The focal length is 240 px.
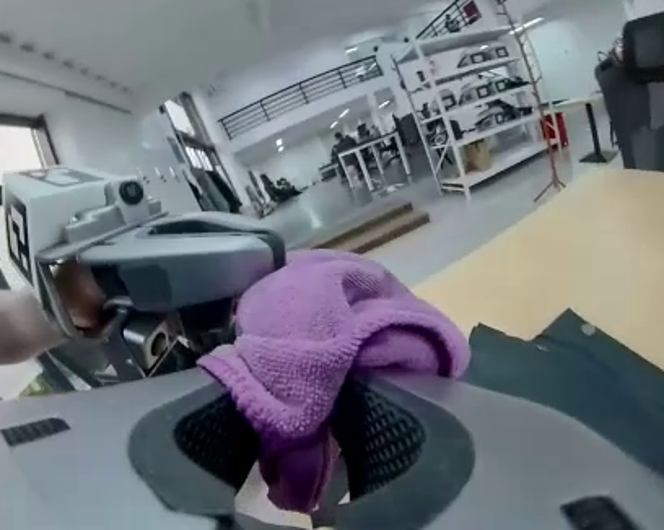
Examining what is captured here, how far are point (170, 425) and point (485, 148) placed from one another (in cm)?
362.3

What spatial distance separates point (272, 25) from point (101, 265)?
3.457m

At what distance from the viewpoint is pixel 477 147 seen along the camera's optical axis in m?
2.635

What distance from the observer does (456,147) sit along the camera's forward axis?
100.04 inches

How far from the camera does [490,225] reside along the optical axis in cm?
207.6

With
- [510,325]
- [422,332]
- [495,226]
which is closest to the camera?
[422,332]

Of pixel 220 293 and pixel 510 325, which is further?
pixel 510 325

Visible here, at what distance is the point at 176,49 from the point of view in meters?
1.760

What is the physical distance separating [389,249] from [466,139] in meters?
1.695

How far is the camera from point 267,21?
6.077 ft

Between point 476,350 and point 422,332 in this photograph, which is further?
point 476,350

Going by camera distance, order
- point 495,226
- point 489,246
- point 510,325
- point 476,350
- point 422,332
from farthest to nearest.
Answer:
point 495,226 > point 489,246 > point 510,325 > point 476,350 > point 422,332

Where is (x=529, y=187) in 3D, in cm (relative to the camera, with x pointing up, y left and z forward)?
(79.3, -219.3, 226.1)

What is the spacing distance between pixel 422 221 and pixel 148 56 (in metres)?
3.529

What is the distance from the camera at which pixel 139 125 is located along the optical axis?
2.178 meters

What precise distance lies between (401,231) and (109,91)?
3.644 metres

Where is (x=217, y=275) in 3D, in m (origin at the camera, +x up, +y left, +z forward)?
(-0.005, 0.049, 0.098)

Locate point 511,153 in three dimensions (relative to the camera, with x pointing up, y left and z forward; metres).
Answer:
(1.491, -2.558, 2.865)

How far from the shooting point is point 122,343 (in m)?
0.108

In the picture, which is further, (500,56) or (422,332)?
(500,56)

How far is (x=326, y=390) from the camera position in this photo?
0.263 ft

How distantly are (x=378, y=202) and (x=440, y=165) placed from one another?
987 mm

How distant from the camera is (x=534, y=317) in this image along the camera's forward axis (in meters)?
0.300
